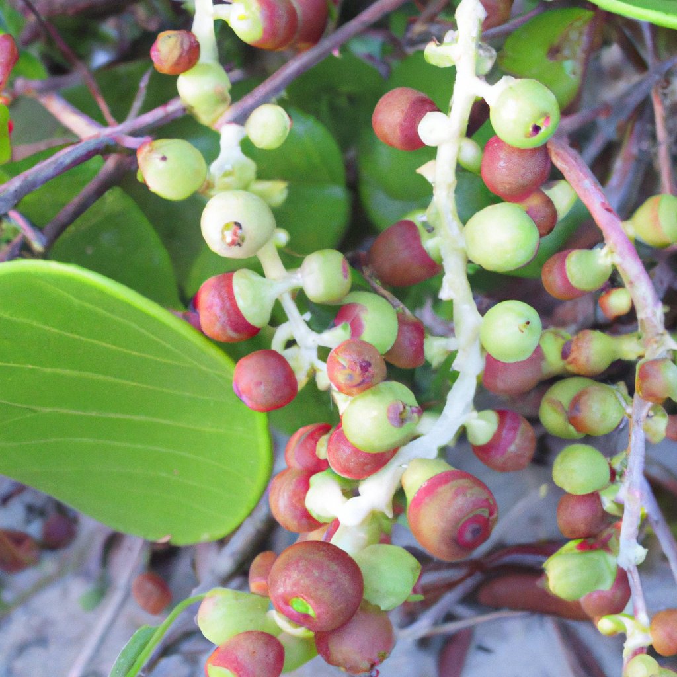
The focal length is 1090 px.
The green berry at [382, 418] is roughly 0.4 inches across.
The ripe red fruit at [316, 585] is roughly 0.5 inches across.
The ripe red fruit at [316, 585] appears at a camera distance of 5.9 inches.
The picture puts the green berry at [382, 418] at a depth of 6.1 inches.
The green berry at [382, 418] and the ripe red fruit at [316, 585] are 1.0 inches apart.
